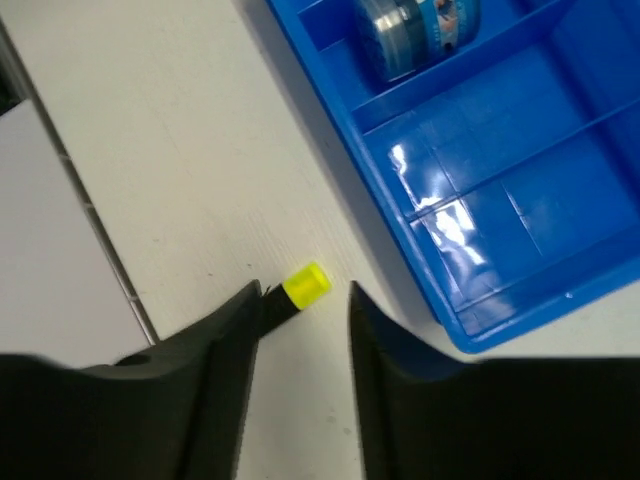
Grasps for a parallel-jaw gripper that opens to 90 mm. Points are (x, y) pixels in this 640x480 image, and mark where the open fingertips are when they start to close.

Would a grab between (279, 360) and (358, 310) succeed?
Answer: No

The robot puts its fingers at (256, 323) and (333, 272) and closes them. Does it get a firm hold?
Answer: Yes

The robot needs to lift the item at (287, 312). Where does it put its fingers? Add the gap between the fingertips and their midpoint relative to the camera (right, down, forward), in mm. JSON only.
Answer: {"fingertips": [[274, 272], [310, 321]], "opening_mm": 50, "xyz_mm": [-23, 41, 323]}

